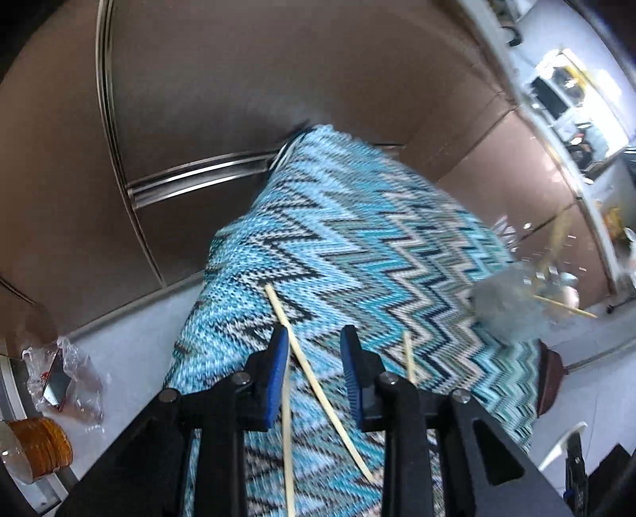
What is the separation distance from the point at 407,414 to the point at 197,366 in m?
0.143

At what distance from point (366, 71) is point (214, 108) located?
0.204 m

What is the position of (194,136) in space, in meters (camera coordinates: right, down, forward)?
(-0.134, -0.146, 0.219)

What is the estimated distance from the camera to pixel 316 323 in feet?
0.646

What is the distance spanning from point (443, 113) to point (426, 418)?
62.8 centimetres

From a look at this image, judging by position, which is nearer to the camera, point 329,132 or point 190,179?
point 190,179

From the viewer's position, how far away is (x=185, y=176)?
0.261 metres

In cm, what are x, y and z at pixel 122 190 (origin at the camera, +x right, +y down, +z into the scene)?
(-22.4, -9.0, 20.8)

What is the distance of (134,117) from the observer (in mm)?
147

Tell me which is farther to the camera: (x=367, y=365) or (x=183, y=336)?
(x=183, y=336)

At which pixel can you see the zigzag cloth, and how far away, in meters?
[358,239], 0.252 meters

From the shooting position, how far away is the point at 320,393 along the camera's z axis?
0.170m

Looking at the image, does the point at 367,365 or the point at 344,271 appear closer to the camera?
the point at 367,365

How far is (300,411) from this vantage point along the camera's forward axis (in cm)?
16.1

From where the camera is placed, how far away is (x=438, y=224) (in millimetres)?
325

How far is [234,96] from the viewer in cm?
19.9

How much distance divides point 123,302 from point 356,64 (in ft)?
2.013

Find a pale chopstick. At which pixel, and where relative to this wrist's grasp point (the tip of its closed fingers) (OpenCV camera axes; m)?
(318, 390), offset (0.003, 0.059, 0.041)

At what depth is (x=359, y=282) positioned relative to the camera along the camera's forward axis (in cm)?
22.9
